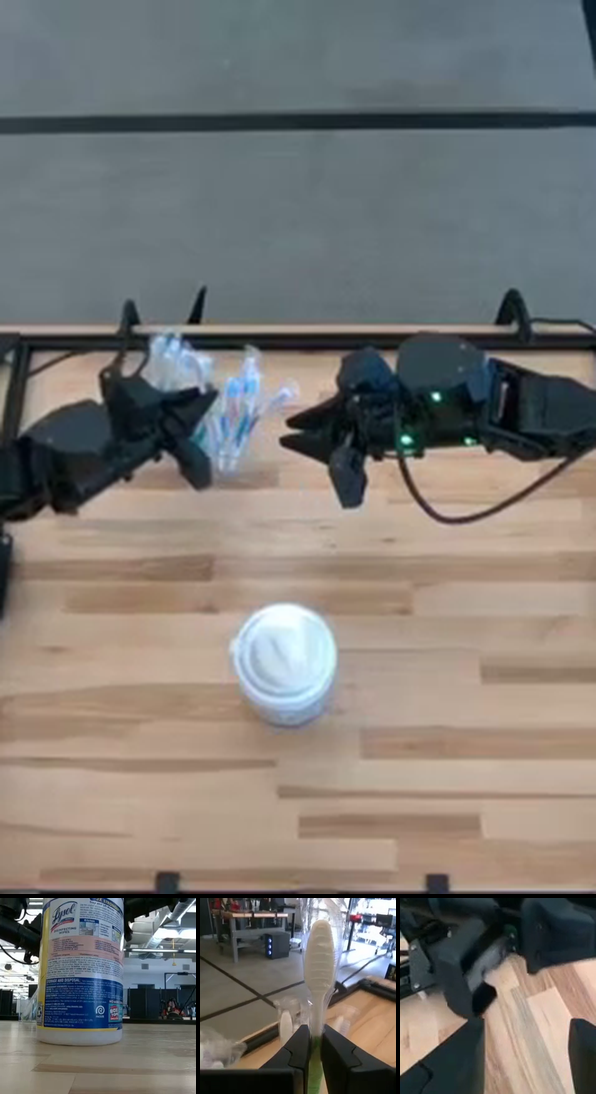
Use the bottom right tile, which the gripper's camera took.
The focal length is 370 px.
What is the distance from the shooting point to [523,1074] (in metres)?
0.428

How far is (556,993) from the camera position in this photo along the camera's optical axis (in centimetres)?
49.7

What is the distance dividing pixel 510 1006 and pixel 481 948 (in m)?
0.307

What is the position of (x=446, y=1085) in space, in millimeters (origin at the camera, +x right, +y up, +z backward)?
(-9, -16, -67)

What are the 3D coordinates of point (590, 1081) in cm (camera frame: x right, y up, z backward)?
(2.2, -2.0, -8.8)

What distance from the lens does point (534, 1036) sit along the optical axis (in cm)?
46.0

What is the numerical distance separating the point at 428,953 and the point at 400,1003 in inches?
3.74

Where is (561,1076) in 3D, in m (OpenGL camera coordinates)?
(0.070, -0.088, -0.410)

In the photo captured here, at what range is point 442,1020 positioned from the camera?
53.2 centimetres

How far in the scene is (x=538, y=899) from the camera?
0.697ft

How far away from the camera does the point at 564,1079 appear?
0.407 meters

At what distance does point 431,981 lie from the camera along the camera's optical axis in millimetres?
566

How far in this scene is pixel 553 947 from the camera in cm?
23.5

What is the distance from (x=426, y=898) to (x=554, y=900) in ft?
0.313

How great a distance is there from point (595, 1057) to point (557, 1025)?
37.9 centimetres

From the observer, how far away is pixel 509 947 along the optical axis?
23.0cm

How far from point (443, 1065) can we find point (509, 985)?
46.4 centimetres
